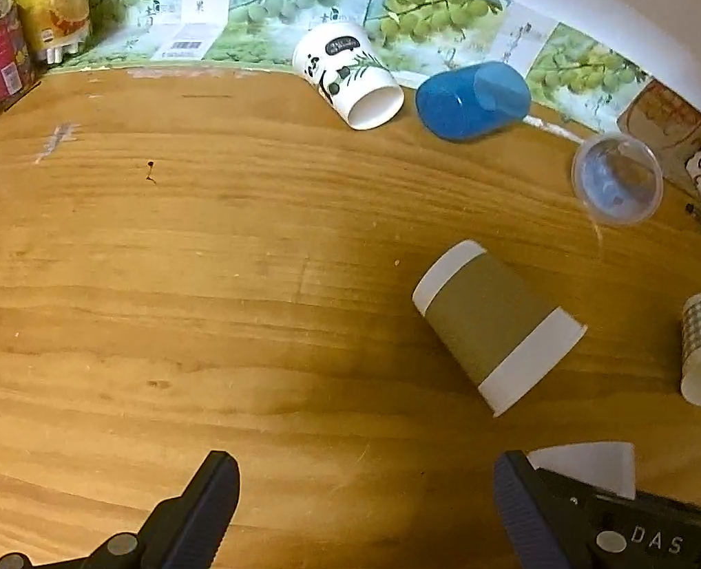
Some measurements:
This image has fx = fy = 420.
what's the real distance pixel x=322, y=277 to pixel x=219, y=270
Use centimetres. around 6.4 cm
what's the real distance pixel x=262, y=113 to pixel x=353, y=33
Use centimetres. around 10.4 cm
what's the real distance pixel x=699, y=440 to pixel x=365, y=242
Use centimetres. around 33.5 cm
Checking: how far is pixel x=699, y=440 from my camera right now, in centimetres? around 25.8 cm
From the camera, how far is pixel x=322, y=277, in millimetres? around 263 mm
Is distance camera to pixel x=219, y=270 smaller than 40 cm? yes
